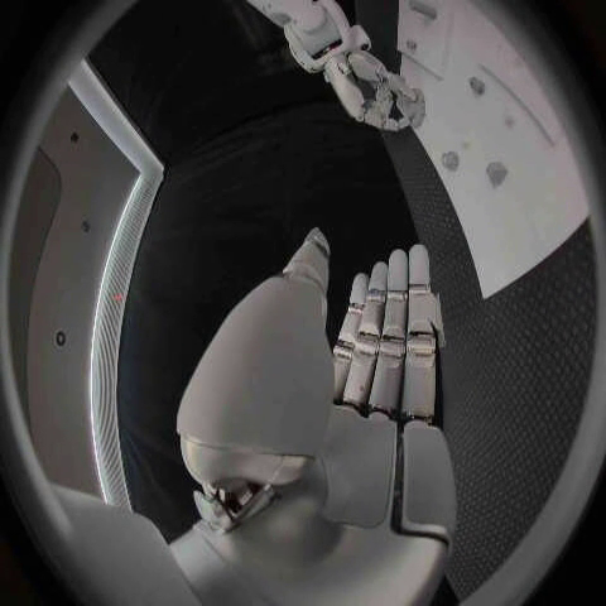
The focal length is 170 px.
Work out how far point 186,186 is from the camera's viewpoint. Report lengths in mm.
approx. 1035 millimeters
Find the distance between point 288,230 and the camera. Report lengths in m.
approx. 0.763 meters
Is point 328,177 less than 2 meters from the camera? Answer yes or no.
yes
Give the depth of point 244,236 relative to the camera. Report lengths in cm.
approx. 79.7 centimeters
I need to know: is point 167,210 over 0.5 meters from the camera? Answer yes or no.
yes
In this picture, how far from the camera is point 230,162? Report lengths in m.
approx. 0.992 meters
